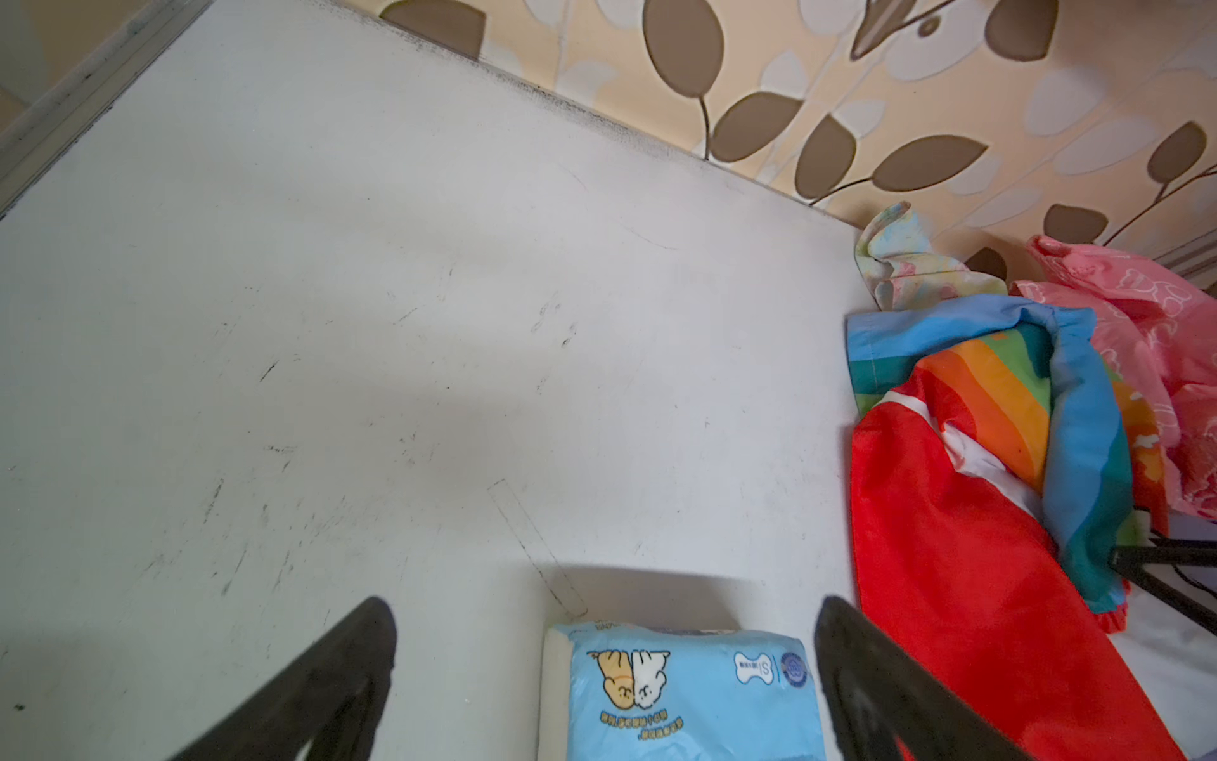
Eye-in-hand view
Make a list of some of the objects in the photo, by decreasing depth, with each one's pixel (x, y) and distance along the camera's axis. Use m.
- pastel floral cloth: [896, 261], 0.512 m
- blue tissue pack: [636, 693], 0.187 m

